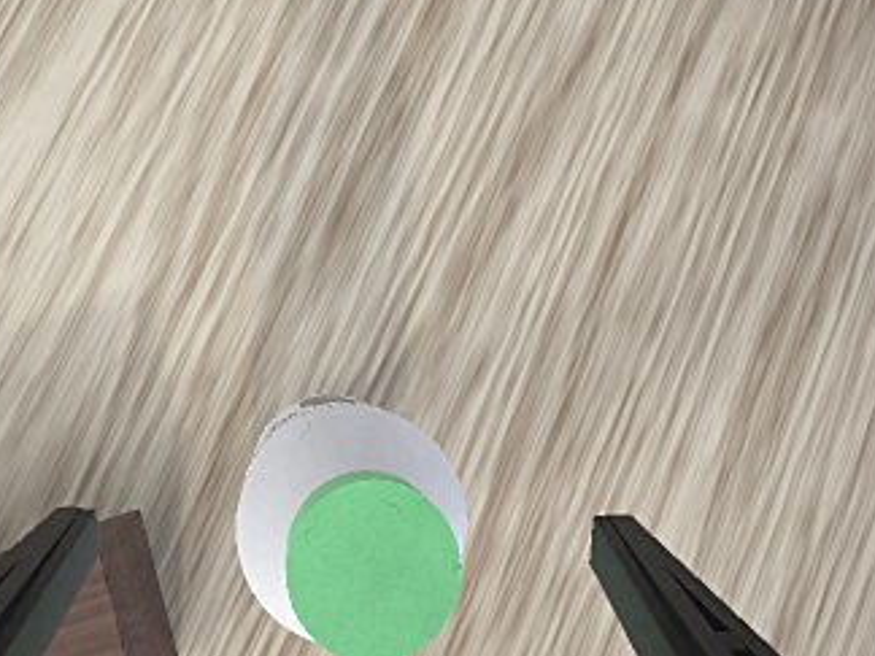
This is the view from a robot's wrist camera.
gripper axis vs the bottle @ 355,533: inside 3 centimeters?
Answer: yep
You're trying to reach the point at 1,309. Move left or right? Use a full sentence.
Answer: To reach the point at 1,309, the hand has to go left.
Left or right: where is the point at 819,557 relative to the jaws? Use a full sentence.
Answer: With respect to the fingers, the point at 819,557 is located on the right.
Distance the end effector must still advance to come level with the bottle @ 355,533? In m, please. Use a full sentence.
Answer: Projected onto the approach axis, the distance from the fingertips to the bottle @ 355,533 comes to 0.021 meters.
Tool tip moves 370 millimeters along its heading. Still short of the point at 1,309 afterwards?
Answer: nope
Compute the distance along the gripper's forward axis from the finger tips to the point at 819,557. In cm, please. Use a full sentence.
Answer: The axial distance from the jaws to the point at 819,557 is 14.4 centimeters.
